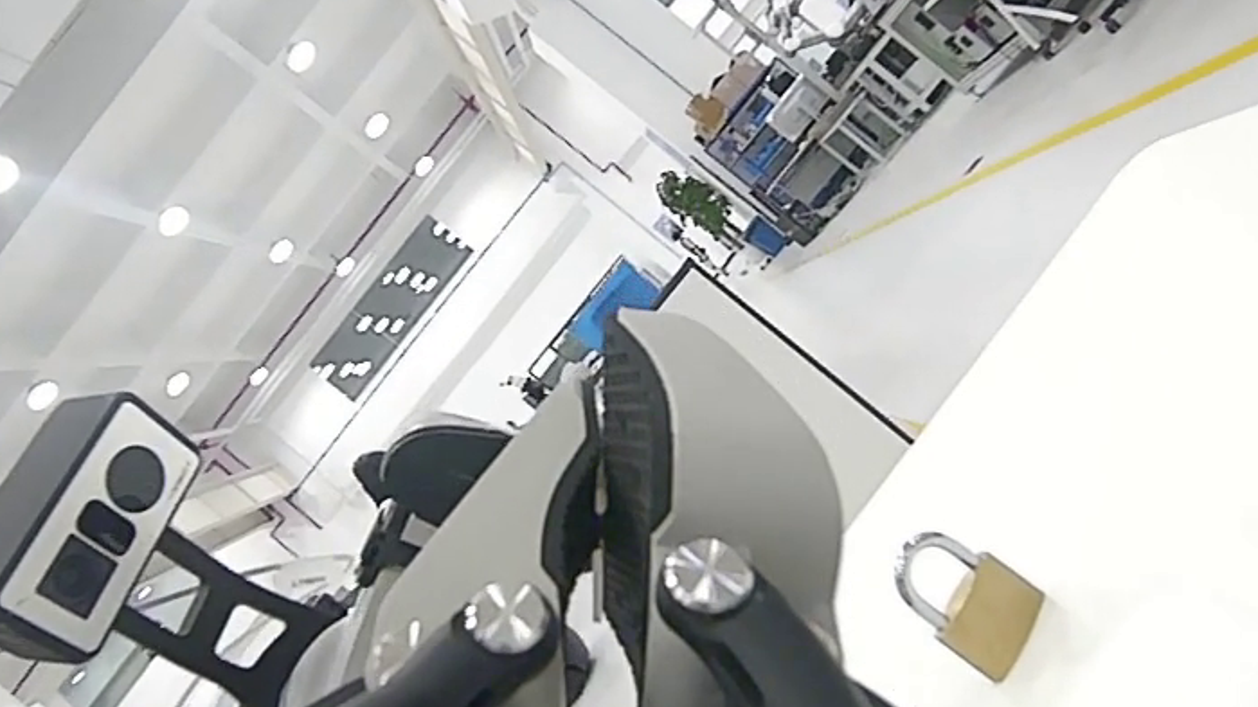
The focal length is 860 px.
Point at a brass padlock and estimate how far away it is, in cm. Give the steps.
Pixel: (992, 616)
Edge pixels: (936, 634), (994, 558)
Apparent span = √((994 − 936)² + (634 − 558)²) = 96 px
True span ≈ 4.2 cm
Depth = focal length × true span ÷ apparent span = 860 × 4.2 ÷ 96 = 37.6 cm
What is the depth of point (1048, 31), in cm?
440.0
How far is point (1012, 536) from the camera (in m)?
0.42
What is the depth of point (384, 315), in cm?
665.6
